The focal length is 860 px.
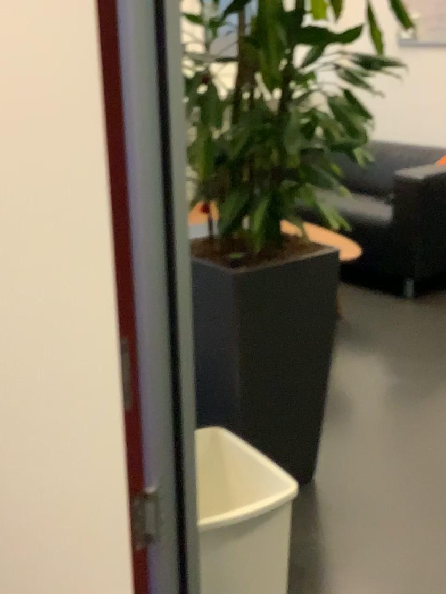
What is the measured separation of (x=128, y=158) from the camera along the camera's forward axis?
1516 mm

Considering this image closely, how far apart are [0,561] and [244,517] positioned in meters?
0.55

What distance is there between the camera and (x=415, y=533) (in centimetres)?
240

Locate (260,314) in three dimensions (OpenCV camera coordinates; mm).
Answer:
(102, 46, 2341)

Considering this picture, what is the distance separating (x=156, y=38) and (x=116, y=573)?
1.03 meters

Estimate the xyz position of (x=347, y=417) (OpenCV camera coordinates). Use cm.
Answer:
(45, 44, 311)

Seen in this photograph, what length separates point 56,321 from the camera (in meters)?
1.62

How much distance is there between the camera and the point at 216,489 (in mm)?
2063

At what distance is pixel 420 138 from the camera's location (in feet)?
16.2

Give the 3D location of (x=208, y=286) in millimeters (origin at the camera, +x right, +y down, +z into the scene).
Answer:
(-38, -28, 2237)

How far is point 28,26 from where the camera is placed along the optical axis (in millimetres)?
1471

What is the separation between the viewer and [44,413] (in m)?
1.72

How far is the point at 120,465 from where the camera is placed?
1.65 m

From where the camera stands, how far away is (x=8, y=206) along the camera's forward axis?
1.62 metres

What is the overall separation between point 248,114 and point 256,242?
1.14 ft
